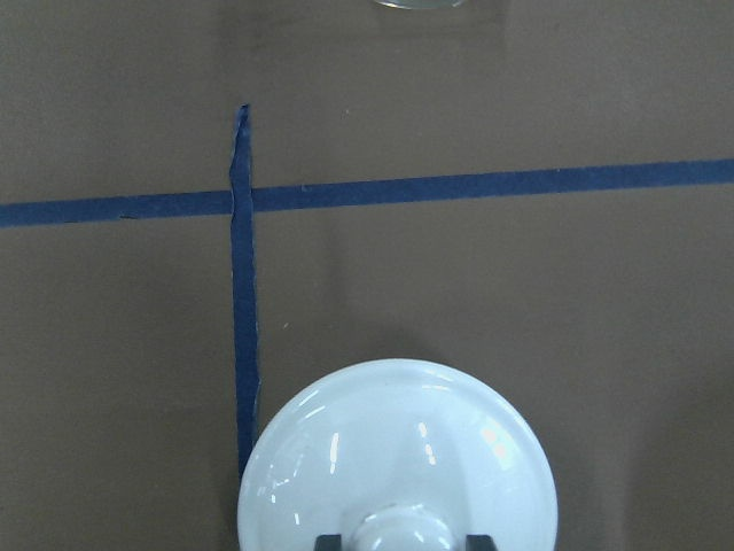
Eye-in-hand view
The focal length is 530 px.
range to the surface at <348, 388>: 189 mm.
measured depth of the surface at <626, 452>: 203 mm.
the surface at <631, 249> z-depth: 209 mm.
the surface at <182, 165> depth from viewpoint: 216 mm.
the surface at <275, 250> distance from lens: 212 mm.
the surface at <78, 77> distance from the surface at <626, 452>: 265 mm.
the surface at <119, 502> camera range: 206 mm.
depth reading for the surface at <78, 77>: 220 mm.
